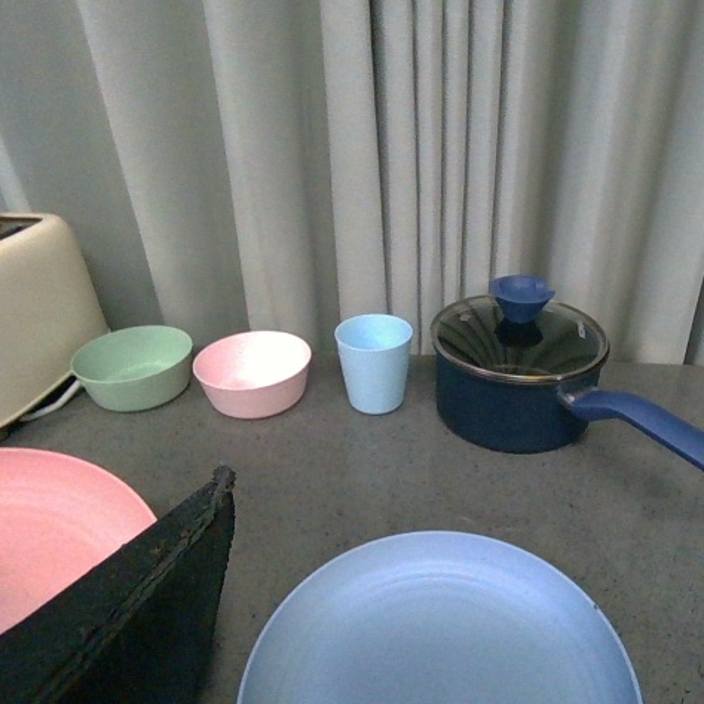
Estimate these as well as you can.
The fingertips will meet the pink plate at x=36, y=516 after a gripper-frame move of 0.29 m to the left, 0.23 m down and 0.23 m forward.
